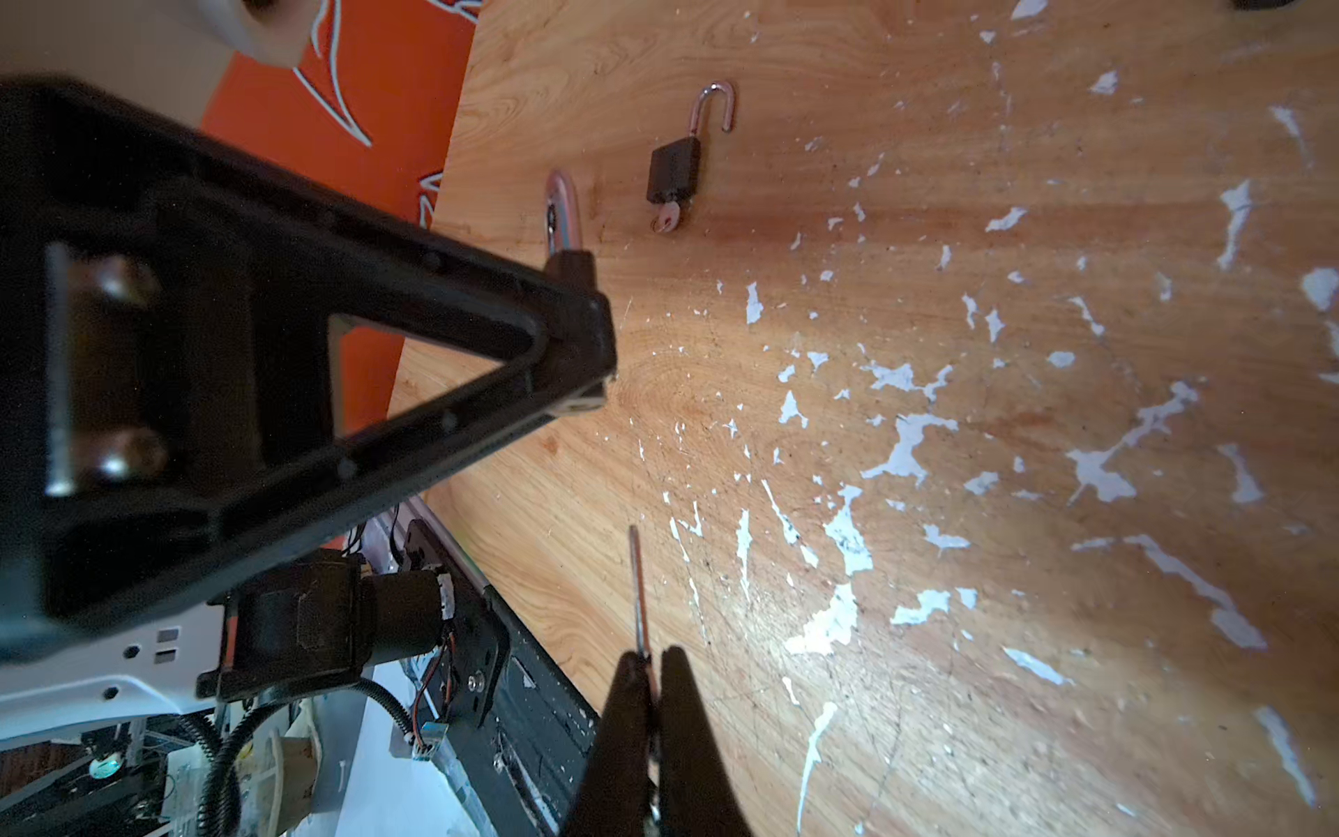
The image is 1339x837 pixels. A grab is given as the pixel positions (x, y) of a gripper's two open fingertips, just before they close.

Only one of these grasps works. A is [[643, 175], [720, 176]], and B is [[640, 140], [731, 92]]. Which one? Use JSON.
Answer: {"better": "A", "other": "misses"}

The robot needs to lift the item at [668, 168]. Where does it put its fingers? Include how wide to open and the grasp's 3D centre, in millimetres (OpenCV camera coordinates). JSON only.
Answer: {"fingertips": [[642, 195], [718, 171]], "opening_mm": 60, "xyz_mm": [14, -123, 279]}

